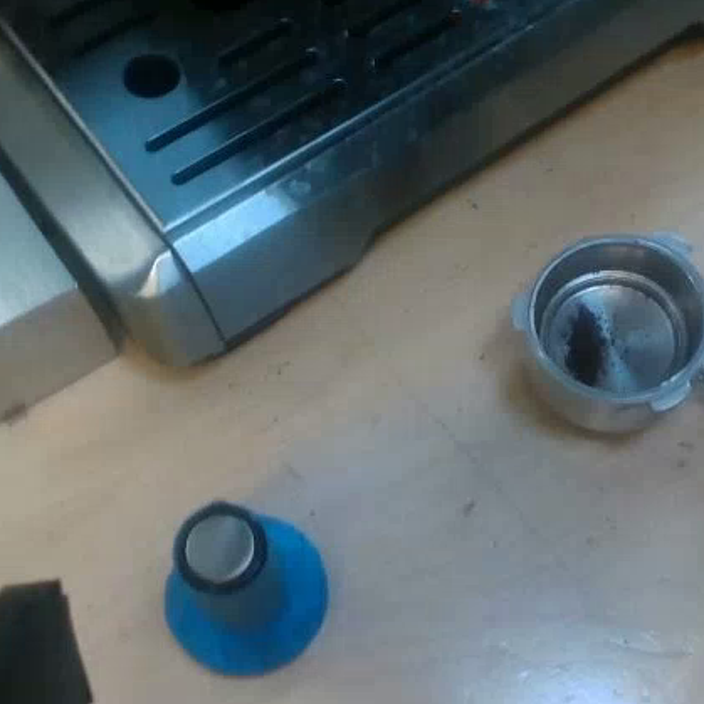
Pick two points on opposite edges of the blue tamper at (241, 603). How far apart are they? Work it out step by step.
Physical size ≈ 5.0 cm
Endpoints: (218, 673), (270, 516)
Size in the image = √((270 − 218)² + (673 − 516)²) = 165 px
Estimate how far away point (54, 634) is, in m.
0.113
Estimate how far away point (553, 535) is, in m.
0.335
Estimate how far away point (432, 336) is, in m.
0.362
